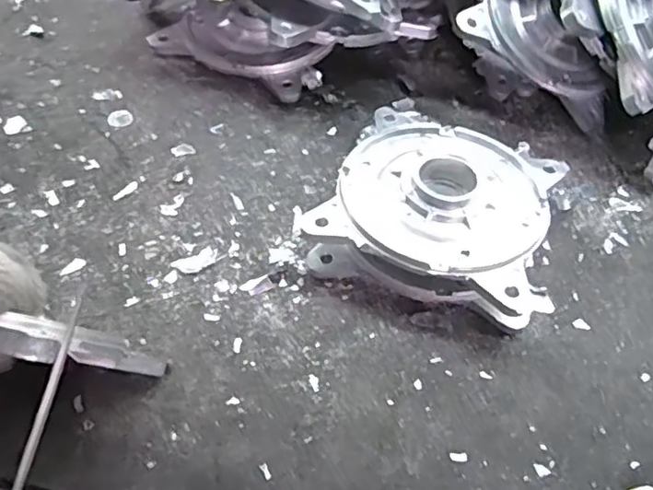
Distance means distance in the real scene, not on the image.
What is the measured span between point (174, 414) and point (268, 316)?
8.0cm

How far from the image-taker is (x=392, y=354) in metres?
0.373

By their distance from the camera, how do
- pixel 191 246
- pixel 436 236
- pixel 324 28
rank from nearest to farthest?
1. pixel 436 236
2. pixel 191 246
3. pixel 324 28

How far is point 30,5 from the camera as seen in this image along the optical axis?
0.556m

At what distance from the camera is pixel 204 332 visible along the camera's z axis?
376 millimetres

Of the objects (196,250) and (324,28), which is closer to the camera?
(196,250)

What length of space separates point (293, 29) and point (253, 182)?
0.114 meters

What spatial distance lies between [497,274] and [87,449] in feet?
0.812

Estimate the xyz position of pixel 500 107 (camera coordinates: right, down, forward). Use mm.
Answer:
(146, -116, 506)

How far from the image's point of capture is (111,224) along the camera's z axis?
0.421m

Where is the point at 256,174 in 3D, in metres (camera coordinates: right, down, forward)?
(-0.051, -0.052, 0.453)

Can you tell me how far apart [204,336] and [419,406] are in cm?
13.5

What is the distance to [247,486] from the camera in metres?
0.325

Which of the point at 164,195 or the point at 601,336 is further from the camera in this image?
the point at 164,195

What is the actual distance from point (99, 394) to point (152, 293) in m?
0.070

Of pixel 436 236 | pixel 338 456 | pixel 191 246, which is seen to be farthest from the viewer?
pixel 191 246

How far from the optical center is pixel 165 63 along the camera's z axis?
51.8 cm

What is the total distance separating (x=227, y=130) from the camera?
474 mm

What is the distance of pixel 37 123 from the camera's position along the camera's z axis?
18.69 inches

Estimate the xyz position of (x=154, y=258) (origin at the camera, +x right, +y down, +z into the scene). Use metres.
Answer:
(-0.113, 0.009, 0.407)

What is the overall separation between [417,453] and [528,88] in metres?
0.328

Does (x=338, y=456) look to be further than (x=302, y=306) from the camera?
No

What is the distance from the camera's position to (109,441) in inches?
13.24
